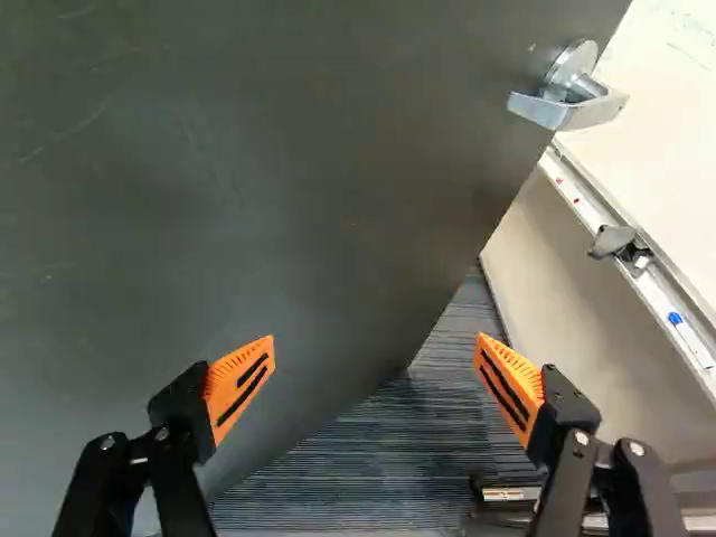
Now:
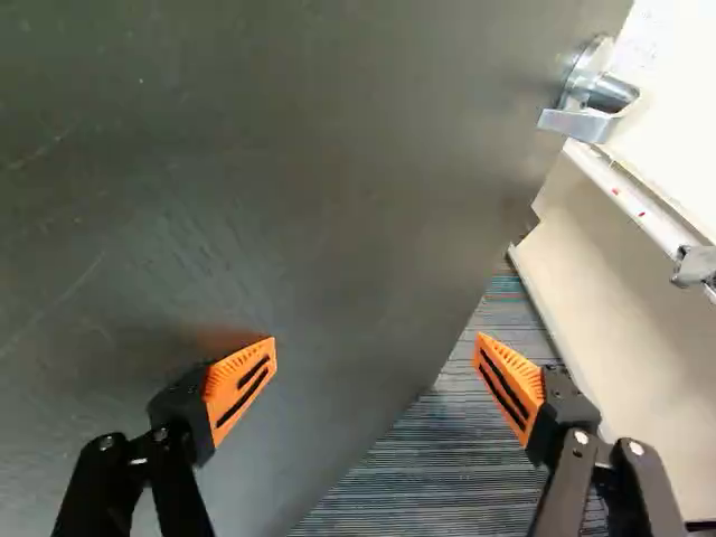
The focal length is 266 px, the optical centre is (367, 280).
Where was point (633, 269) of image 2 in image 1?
[573, 255]
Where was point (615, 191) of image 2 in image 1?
[559, 181]
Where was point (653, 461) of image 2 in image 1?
on the gripper
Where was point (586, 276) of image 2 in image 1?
[535, 262]
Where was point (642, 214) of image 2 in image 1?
[577, 200]
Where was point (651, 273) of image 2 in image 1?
[586, 258]
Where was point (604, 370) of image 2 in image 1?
[541, 344]
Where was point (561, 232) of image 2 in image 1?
[519, 222]
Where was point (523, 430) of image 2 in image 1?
on the gripper
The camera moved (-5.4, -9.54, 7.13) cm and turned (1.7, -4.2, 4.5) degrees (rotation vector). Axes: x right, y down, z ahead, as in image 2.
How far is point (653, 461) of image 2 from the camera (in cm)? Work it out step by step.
In image 1: it moves with the camera, so can't triangulate
Depth by eye ≈ 8.9 cm
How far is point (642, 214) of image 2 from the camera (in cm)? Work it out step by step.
In image 1: (577, 200)
Lens distortion: too large to triangulate
Depth by eye ≈ 68.0 cm
